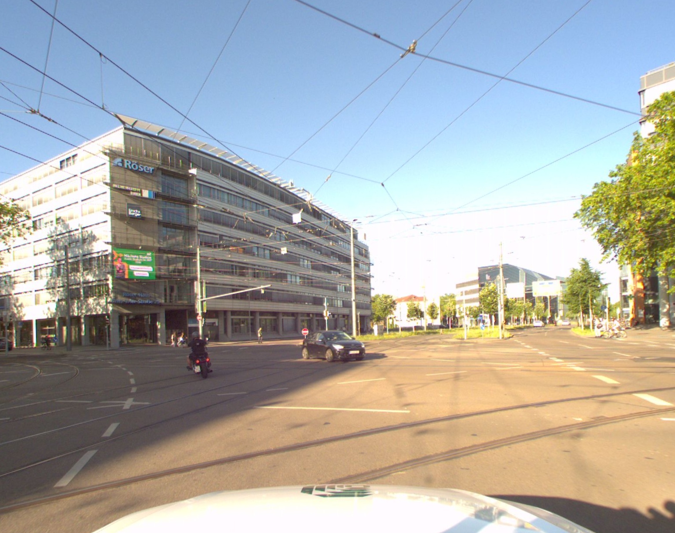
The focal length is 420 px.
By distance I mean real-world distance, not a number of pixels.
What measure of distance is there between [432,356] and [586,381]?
33.6 ft

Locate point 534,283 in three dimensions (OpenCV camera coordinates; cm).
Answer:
(3123, 282, 6803)

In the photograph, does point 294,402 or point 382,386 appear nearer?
point 294,402

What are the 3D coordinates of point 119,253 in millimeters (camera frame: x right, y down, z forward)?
(-24062, -1328, 46586)

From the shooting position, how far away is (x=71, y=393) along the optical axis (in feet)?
35.7

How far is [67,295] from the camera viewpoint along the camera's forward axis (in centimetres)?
4377

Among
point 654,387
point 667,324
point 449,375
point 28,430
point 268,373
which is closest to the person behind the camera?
point 28,430

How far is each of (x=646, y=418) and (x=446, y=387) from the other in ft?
14.3

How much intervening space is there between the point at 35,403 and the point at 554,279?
224 ft

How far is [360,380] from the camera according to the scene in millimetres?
11576

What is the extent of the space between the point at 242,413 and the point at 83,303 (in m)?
50.6

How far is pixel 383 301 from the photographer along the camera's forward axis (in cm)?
5961

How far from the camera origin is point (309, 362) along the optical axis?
18.8 meters

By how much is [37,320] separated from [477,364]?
2388 inches

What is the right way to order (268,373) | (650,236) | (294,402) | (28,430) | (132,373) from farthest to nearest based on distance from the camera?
(650,236) > (132,373) > (268,373) > (294,402) > (28,430)

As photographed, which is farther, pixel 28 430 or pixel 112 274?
pixel 112 274

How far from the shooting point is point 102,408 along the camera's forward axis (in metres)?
8.38

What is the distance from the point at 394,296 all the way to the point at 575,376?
1906 inches

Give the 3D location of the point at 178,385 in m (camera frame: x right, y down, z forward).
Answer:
(-4.67, 3.45, 11.92)

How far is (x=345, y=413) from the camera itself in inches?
278

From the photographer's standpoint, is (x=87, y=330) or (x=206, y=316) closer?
(x=87, y=330)

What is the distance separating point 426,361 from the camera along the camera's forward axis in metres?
17.3

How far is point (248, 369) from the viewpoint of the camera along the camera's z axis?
52.4ft
